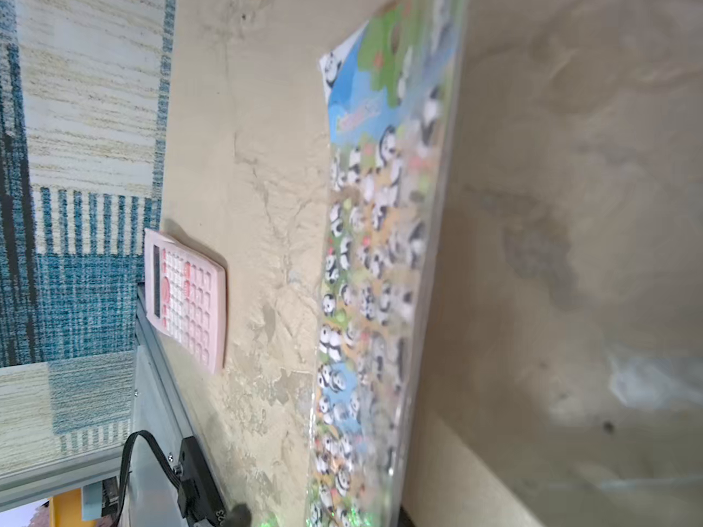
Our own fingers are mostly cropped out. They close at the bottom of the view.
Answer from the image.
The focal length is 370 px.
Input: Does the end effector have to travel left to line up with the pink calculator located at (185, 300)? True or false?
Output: true
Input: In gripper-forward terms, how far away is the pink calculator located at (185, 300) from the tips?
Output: around 0.190 m
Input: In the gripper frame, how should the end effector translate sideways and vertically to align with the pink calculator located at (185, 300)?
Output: 0.102 m to the left, 0.027 m down
